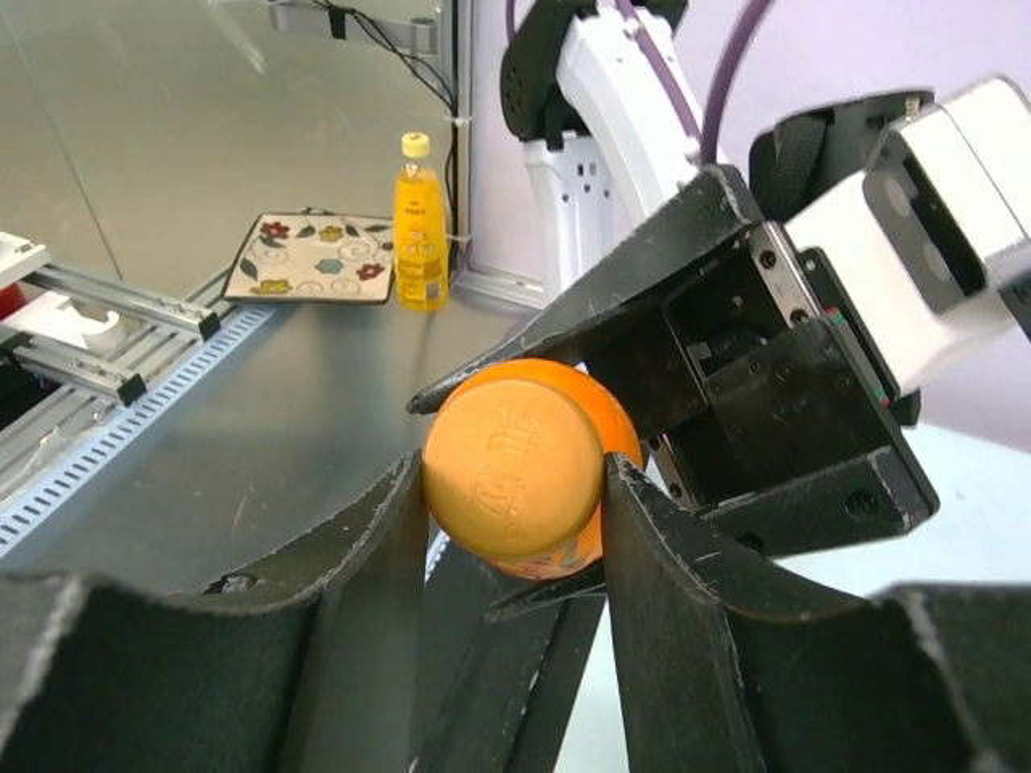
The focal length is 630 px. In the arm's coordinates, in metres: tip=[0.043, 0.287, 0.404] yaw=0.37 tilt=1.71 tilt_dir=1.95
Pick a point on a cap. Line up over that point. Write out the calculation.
Cap: pixel (513, 458)
Going straight down, the gripper lands at: (517, 461)
Offset right in the image ~ -0.001 m
Offset up in the image ~ -0.011 m
Image right, in the arm's axes = (cos(yaw), sin(yaw)) = (cos(0.37), sin(0.37)) = (0.932, 0.362)
Image up, in the arm's axes = (-sin(yaw), cos(yaw)) = (-0.362, 0.932)
Move = offset right * image right + offset up * image up = -0.001 * (0.932, 0.362) + (-0.011) * (-0.362, 0.932) = (0.003, -0.011) m
Target = tip + move = (0.043, 0.287) + (0.003, -0.011) = (0.046, 0.276) m
Length of the move = sqrt(0.003**2 + (-0.011)**2) = 0.011 m
Lined up before moving (within 0.02 m)? 0.011 < 0.02, so yes
